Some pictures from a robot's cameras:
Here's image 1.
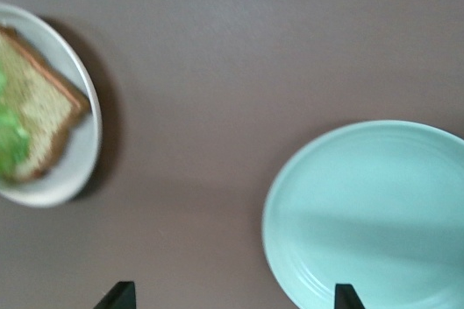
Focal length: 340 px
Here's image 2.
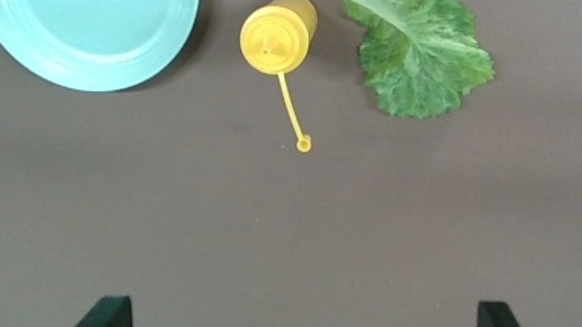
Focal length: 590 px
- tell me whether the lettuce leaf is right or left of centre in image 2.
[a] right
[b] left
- [a] right
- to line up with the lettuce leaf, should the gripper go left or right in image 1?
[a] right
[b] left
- [b] left
